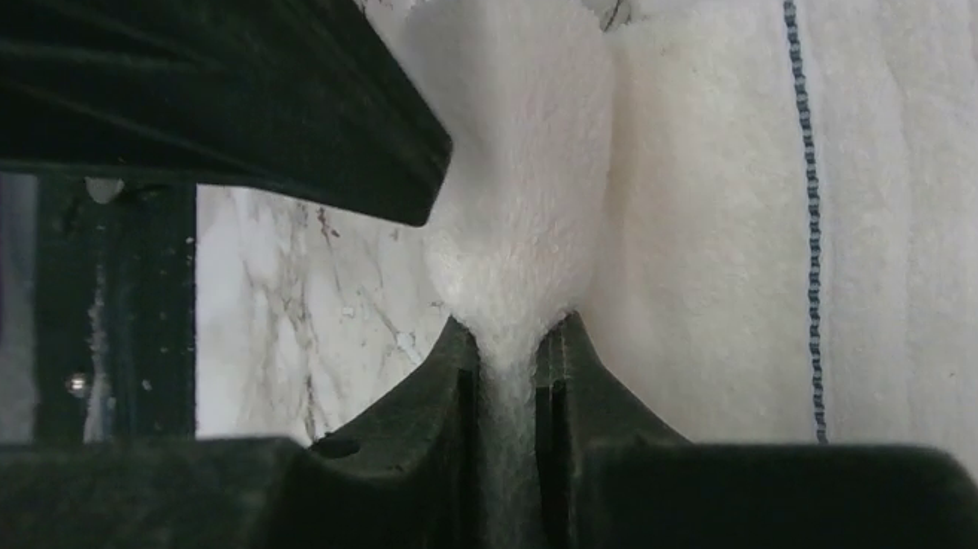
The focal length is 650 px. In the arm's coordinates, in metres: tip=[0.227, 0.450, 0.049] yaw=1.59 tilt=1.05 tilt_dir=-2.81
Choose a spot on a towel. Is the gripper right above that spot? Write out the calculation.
Towel: at (886, 277)
Going straight down, the gripper lands at: (581, 317)
Error right in the picture ≈ 0.076 m
Error up in the picture ≈ 0.010 m
Picture right, in the arm's axes = (cos(yaw), sin(yaw)) = (cos(1.59), sin(1.59)) = (-0.019, 1.000)
Picture up, in the arm's axes = (-sin(yaw), cos(yaw)) = (-1.000, -0.019)
Move = error right * picture right + error up * picture up = 0.076 * (-0.019, 1.000) + 0.010 * (-1.000, -0.019) = (-0.011, 0.076) m
New position = tip + move = (0.227, 0.450) + (-0.011, 0.076) = (0.216, 0.526) m
Length of the move = sqrt((-0.011)^2 + 0.076^2) = 0.077 m
Lined up (within 0.02 m)? 0.077 >= 0.02, so no
